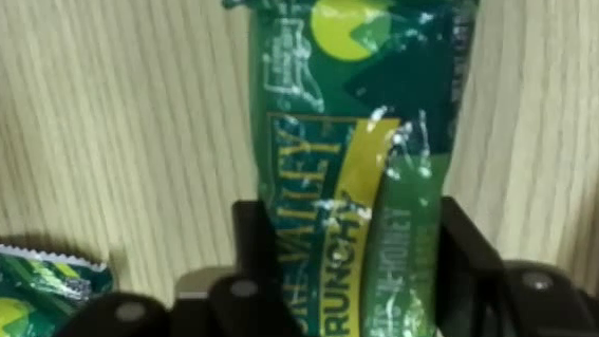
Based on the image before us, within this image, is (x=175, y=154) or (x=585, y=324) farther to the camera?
(x=175, y=154)

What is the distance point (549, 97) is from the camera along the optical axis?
0.725ft

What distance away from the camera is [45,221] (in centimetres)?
23.1

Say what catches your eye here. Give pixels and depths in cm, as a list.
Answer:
- green-wrapped granola bar [368, 70]: 14.3 cm

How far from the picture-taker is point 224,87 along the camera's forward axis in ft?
0.716

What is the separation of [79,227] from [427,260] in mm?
120

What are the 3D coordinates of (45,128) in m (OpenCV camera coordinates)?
(-0.075, -0.012, 0.221)

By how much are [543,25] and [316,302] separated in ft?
0.348

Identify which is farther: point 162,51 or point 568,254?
point 568,254

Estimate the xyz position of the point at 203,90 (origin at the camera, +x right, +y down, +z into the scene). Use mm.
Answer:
(-28, -22, 218)

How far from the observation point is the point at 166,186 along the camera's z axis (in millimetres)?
228

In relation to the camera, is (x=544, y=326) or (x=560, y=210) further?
(x=560, y=210)

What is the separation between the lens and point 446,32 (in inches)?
5.60

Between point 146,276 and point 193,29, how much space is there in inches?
3.13

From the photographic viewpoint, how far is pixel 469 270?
5.65 inches

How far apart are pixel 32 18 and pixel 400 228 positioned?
0.403 feet

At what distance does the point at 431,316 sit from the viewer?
16.0 centimetres

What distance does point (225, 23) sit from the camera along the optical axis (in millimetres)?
212
